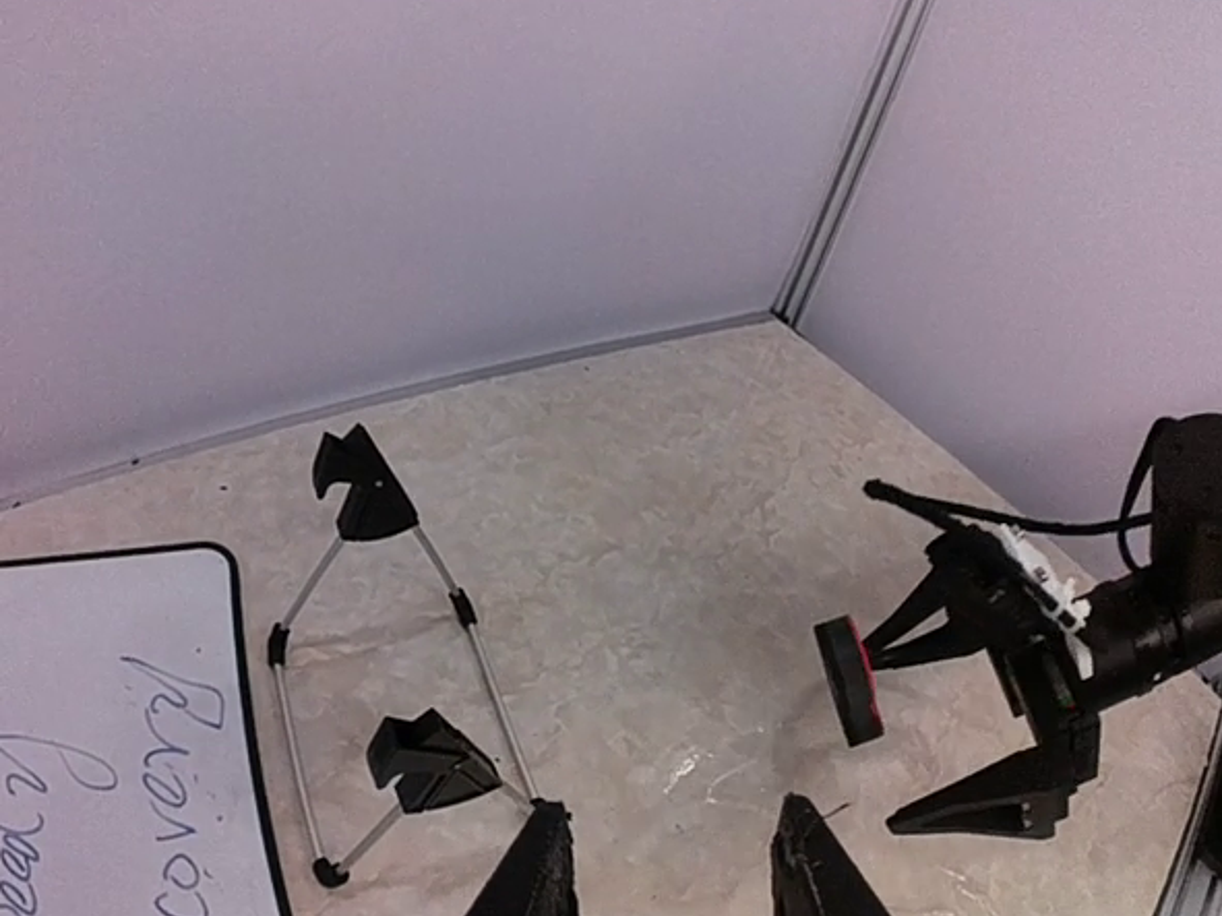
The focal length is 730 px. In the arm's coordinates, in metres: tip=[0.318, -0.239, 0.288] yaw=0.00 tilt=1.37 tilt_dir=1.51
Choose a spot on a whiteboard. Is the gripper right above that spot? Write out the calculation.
Whiteboard: at (135, 821)
Where the gripper would land: below the image
Gap right in the image ≈ -0.200 m
Gap up in the image ≈ 0.063 m
Image right, in the arm's axes = (cos(yaw), sin(yaw)) = (cos(0.00), sin(0.00)) = (1.000, 0.000)
Image up, in the arm's axes = (-sin(yaw), cos(yaw)) = (0.000, 1.000)
Move = gap right * image right + gap up * image up = -0.200 * (1.000, 0.000) + 0.063 * (0.000, 1.000) = (-0.200, 0.063) m
Target = tip + move = (0.318, -0.239) + (-0.200, 0.063) = (0.118, -0.176) m
Length of the move = sqrt((-0.200)^2 + 0.063^2) = 0.210 m
Lined up (within 0.02 m)? 0.210 >= 0.02, so no
